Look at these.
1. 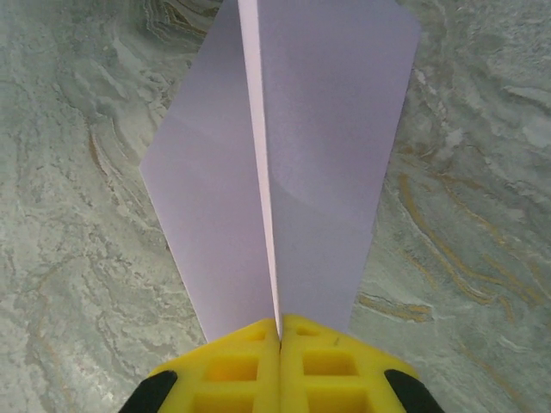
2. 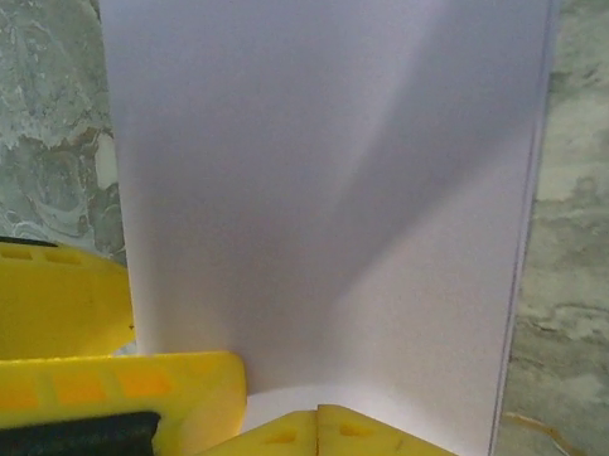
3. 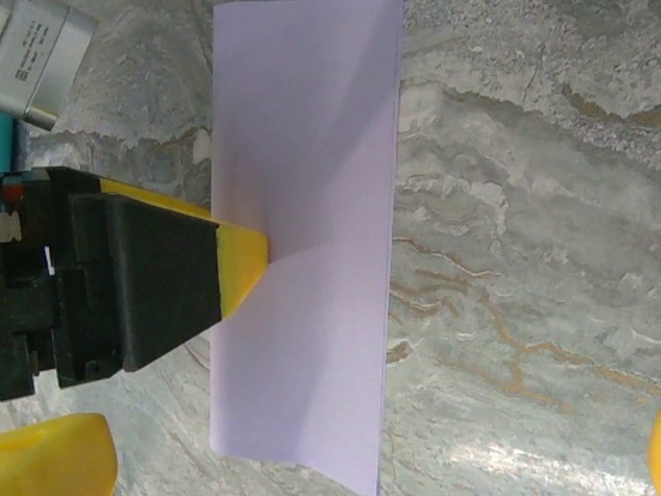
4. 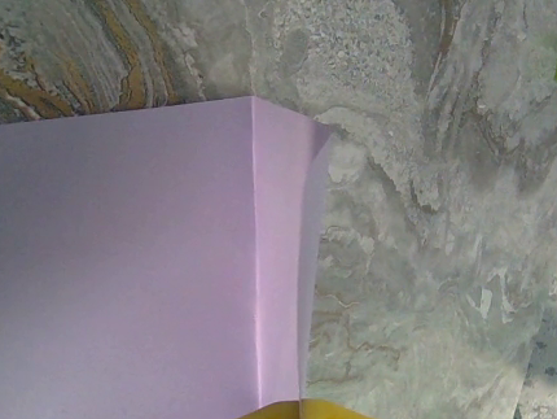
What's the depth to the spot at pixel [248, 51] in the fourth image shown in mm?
141

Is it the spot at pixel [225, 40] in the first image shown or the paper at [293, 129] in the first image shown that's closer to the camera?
paper at [293, 129] in the first image shown

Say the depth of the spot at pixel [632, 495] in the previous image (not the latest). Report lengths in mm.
150

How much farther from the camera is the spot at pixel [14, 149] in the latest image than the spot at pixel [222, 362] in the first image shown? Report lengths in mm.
28

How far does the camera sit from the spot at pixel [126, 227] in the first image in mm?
133

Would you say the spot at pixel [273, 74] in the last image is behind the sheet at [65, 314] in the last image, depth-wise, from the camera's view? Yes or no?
Yes.

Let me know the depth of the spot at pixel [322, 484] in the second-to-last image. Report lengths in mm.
243

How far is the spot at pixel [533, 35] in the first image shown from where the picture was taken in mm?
146

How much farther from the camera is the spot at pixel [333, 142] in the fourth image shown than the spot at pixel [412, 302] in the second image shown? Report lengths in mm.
85

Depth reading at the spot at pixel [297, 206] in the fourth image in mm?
169

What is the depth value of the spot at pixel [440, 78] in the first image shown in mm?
143

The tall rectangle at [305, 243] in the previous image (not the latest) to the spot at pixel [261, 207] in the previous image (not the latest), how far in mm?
33

